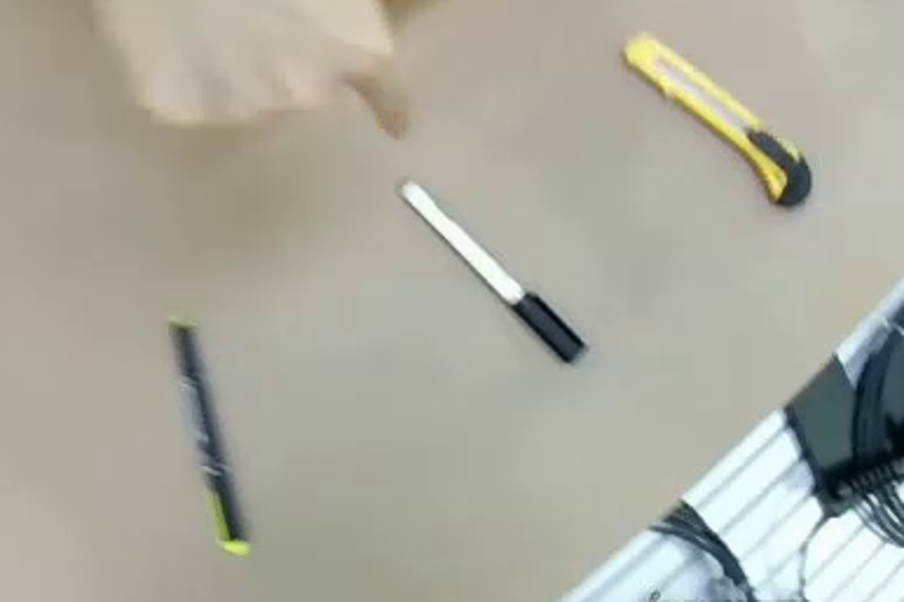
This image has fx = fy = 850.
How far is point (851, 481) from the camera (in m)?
0.59
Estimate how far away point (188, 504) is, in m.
0.47
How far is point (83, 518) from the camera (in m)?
0.47
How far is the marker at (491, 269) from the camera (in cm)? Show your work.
True size ≈ 13.6 cm
Edges: (405, 183), (577, 355)
Apparent size = sqrt((577 - 405)^2 + (355 - 183)^2) = 243 px
Depth = focal length * true size / apparent size = 850 * 13.6 / 243 = 47.6 cm
